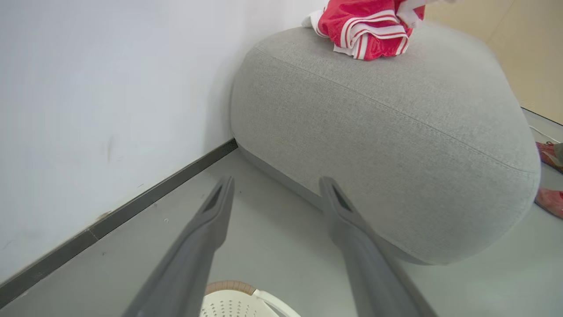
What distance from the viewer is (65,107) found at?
26.9 centimetres

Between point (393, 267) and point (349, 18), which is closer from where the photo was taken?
point (393, 267)

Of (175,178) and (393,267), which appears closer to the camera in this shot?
(393,267)

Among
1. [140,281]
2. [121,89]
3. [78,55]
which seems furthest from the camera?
[140,281]

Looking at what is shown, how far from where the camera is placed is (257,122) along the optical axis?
0.45 meters

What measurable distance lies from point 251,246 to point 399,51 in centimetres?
46.1

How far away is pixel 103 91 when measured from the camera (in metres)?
0.30

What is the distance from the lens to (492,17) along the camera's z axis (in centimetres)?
114.9

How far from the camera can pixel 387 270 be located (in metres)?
0.06

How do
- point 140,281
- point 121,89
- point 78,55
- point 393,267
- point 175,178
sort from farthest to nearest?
1. point 175,178
2. point 140,281
3. point 121,89
4. point 78,55
5. point 393,267

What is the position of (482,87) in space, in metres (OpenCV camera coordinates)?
(0.337, -0.113, 0.351)

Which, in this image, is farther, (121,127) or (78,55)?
(121,127)

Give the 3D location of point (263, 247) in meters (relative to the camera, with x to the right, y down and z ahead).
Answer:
(-0.041, 0.197, 0.452)

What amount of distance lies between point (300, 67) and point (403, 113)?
179 millimetres

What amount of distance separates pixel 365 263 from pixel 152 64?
39.8 centimetres

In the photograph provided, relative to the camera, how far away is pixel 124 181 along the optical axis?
0.41 metres

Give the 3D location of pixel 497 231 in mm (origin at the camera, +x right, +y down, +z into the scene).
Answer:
(316, 115, 304)

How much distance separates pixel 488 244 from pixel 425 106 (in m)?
0.24

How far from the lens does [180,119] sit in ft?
1.46

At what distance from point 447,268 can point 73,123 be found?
0.79 metres

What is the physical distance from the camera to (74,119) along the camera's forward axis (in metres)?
0.28

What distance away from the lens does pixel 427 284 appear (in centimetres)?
46.7

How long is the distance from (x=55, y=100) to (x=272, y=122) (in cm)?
31.6
